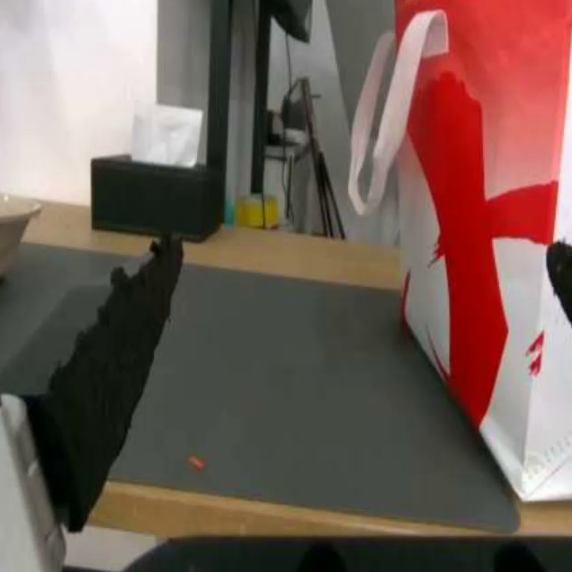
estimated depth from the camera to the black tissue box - 30 in
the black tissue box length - 9 in
